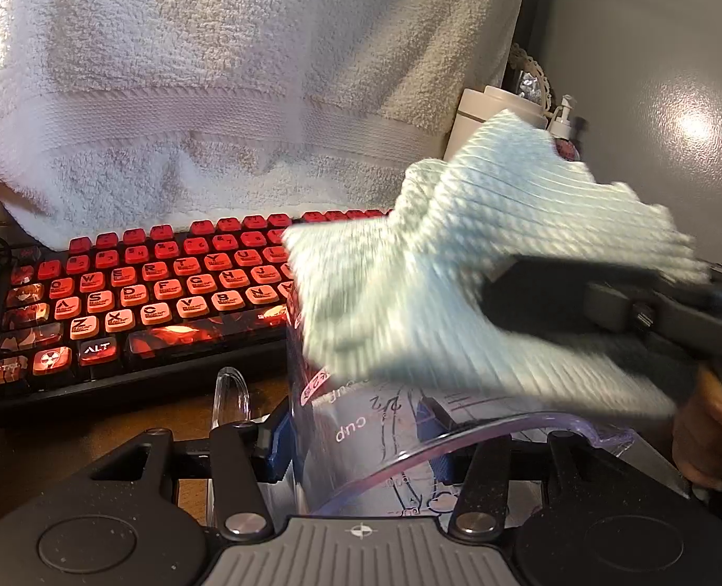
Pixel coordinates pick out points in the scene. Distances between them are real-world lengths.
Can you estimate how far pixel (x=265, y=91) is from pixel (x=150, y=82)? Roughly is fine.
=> Approx. 3 in.
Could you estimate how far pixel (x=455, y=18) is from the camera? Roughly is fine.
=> Approx. 12 in.
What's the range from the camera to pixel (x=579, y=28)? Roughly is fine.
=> Approx. 16 in.
